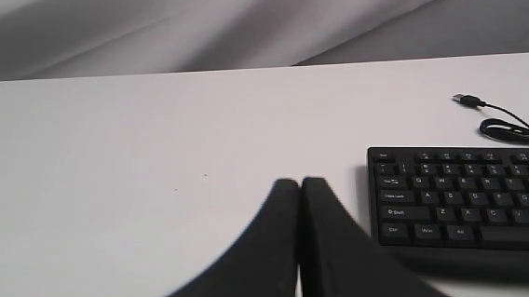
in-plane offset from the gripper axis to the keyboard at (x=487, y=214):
right 0.145 m, down 0.129 m
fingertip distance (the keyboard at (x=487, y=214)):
0.280 m
